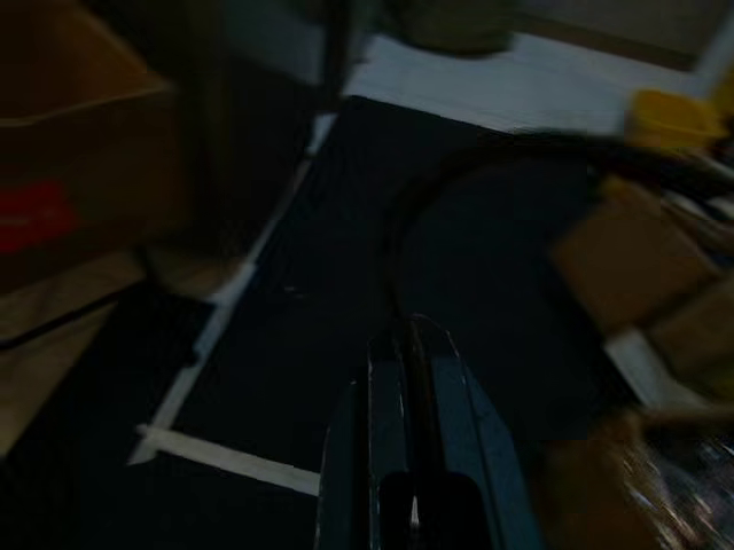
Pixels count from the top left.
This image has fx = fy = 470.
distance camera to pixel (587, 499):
554 mm
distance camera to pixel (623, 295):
898 mm
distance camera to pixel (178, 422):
762 mm
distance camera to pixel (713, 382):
809 mm
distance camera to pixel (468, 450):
70 mm
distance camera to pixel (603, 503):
527 mm
